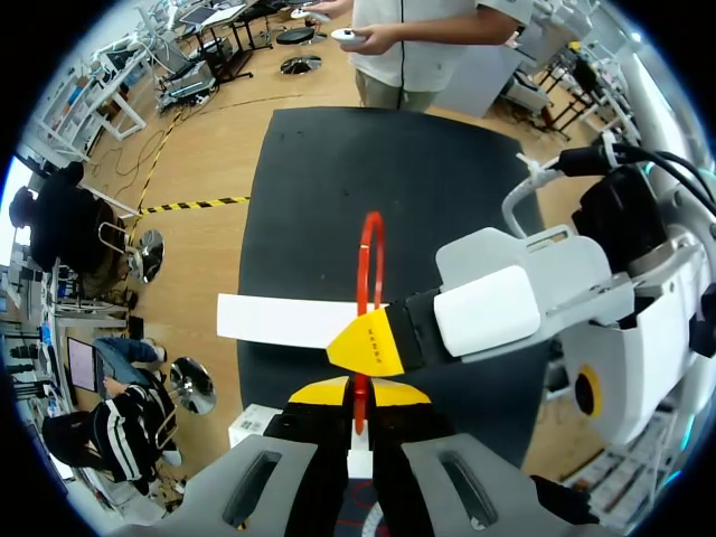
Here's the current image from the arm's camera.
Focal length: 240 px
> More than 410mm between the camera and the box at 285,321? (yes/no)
No.
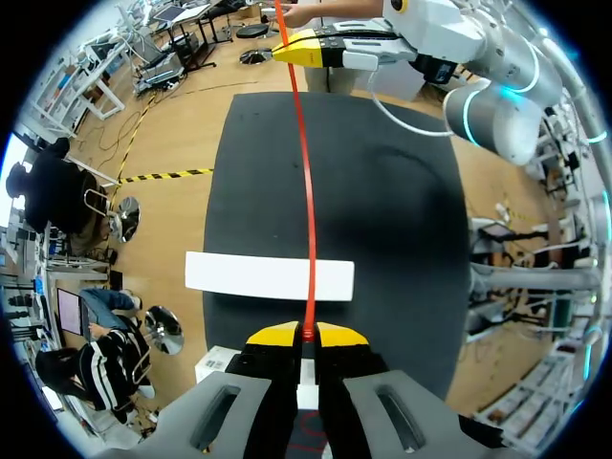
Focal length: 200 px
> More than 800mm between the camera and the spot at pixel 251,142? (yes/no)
No.
